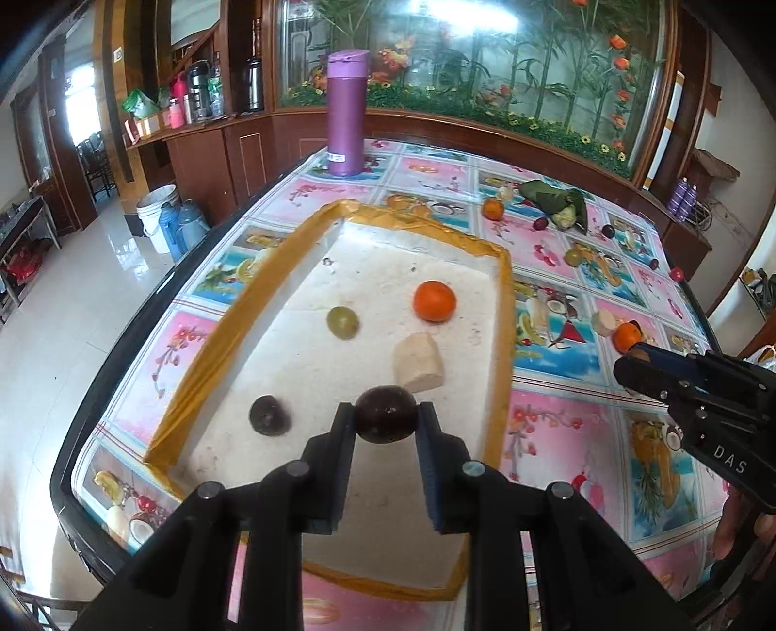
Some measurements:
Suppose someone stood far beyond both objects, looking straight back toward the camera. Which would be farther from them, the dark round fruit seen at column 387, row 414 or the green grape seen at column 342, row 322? the dark round fruit
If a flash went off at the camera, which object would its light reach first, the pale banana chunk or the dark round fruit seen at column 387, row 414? the dark round fruit
